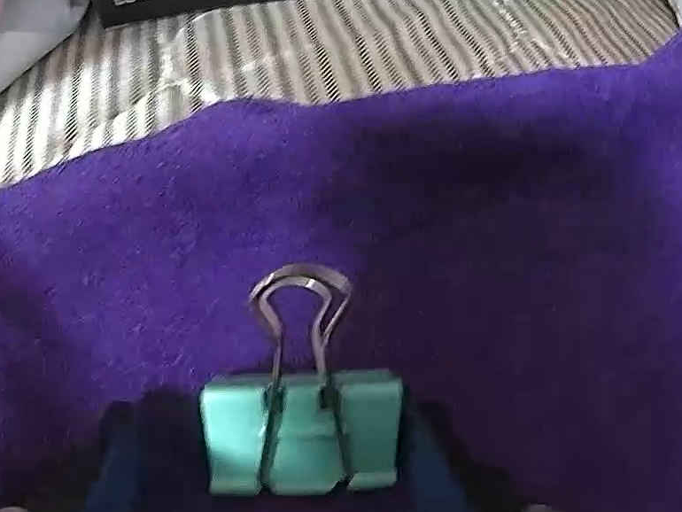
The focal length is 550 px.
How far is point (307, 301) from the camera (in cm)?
13.8
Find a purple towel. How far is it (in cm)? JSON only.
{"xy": [550, 252], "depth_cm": 14.3}
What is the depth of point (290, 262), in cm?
13.8
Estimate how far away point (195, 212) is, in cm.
12.8
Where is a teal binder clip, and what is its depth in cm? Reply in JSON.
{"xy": [319, 432], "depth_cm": 11.0}
